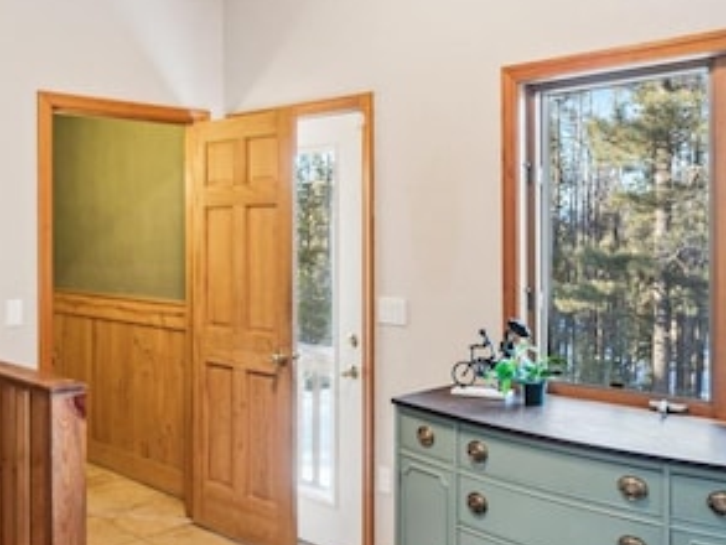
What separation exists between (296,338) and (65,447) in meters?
1.16

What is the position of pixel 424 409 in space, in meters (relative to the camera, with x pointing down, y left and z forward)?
(0.47, -0.21, 2.91)

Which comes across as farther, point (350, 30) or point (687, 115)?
point (350, 30)

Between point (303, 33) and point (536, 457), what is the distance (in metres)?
2.37

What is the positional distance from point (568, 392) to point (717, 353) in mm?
582

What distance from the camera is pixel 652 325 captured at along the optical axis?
2.91 metres

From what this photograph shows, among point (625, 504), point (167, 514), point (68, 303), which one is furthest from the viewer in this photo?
point (68, 303)

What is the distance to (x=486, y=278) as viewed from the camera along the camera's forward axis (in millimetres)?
3237

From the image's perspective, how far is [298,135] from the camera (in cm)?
403

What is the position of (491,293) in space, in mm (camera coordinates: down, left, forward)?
(75, -502, 3225)

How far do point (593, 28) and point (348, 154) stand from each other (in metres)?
1.37

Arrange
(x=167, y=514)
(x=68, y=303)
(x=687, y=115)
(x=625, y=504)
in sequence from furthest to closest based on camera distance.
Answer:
1. (x=68, y=303)
2. (x=167, y=514)
3. (x=687, y=115)
4. (x=625, y=504)

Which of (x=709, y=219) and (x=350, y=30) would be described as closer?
(x=709, y=219)

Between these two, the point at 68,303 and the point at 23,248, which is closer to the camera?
the point at 23,248

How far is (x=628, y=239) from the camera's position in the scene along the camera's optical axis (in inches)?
117

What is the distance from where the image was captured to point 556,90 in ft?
10.1

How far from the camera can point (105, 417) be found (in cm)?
561

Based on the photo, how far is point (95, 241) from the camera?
5705 mm

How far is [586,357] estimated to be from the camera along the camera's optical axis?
311 centimetres

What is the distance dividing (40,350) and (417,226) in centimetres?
179

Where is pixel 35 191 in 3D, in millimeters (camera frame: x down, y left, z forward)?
(-372, 1478, 3726)

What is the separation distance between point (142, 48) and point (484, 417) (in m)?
2.59

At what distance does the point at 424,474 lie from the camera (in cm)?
292
